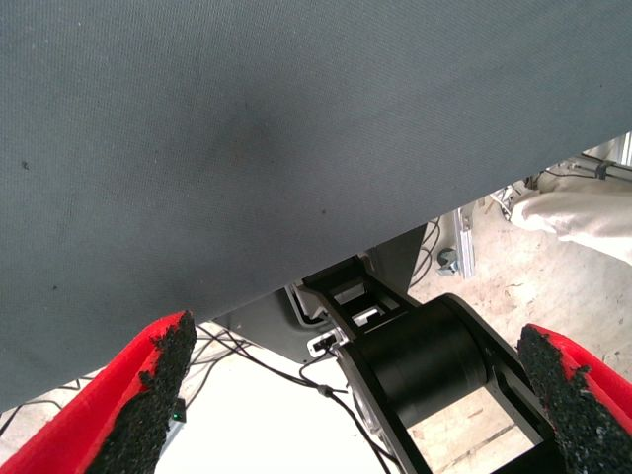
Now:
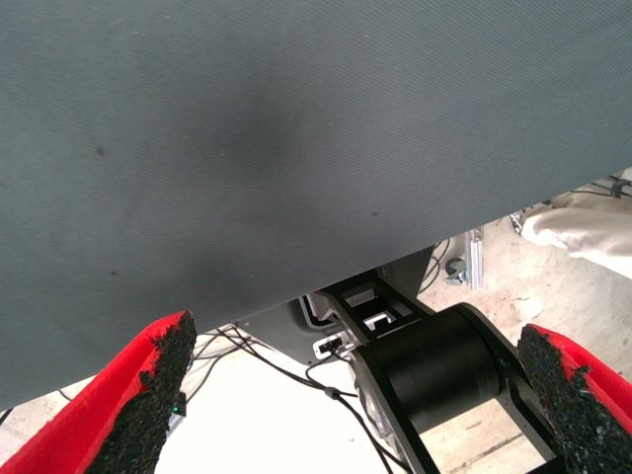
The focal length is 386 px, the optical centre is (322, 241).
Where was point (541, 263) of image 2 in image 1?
[533, 248]
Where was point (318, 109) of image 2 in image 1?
[251, 108]
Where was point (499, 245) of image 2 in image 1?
[489, 233]
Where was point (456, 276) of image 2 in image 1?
[448, 266]
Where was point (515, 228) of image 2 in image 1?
[505, 215]
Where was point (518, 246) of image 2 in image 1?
[509, 233]
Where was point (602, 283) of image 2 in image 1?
[594, 265]
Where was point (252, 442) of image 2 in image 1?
[254, 444]
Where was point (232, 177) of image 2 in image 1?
[168, 183]
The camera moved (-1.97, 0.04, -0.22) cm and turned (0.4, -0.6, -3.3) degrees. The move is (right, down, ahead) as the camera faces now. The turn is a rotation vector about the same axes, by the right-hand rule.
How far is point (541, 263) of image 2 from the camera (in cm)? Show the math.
Same point in image 1: (533, 248)
Lens distortion: small
With the camera's turn undone = (533, 248) rotated by (-0.4, 0.6, 3.3) degrees = (537, 263)
Shift in x = 537 − 541 = -4 px, too small to triangulate
Depth ≈ 158.0 cm
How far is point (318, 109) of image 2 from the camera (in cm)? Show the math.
Same point in image 1: (251, 108)
Lens distortion: small
With the camera's turn undone = (251, 108) rotated by (-0.4, 0.6, 3.3) degrees = (263, 108)
Shift in x = 263 − 318 = -55 px
Pixels from centre = 263 − 322 = -59 px
Depth = (focal length × move right − pixels from centre × move ahead) ÷ shift = (386 × (-1.97) − (-59) × (-0.22)) ÷ (-55) = (-760.42 − 12.98) ÷ (-55) = -773.4 ÷ (-55) = 14.1 cm
